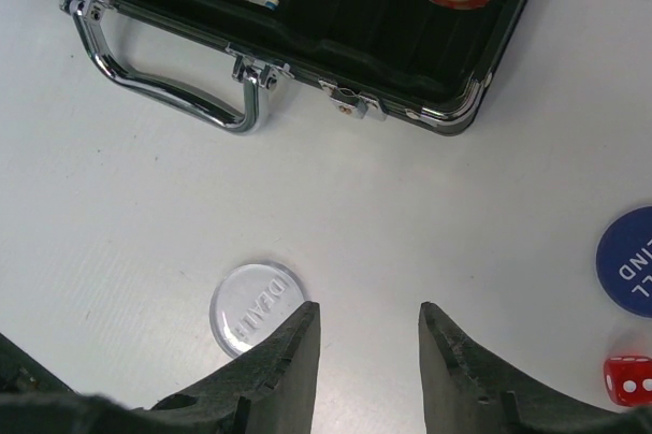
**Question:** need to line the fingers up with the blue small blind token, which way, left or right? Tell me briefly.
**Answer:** The blue small blind token? right.

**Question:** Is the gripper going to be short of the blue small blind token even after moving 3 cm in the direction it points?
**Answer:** Yes.

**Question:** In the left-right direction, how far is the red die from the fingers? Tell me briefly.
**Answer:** Approximately 10.5 cm to the right.

